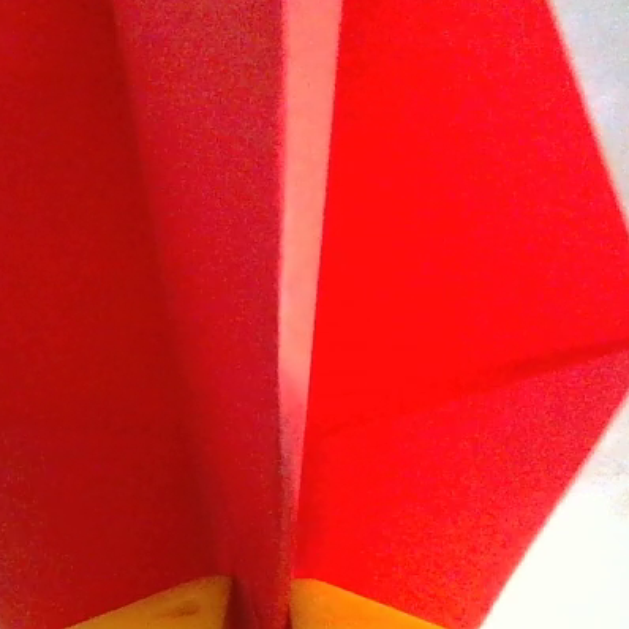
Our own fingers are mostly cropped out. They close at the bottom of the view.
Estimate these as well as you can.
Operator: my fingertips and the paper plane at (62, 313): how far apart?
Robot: 0.054 m
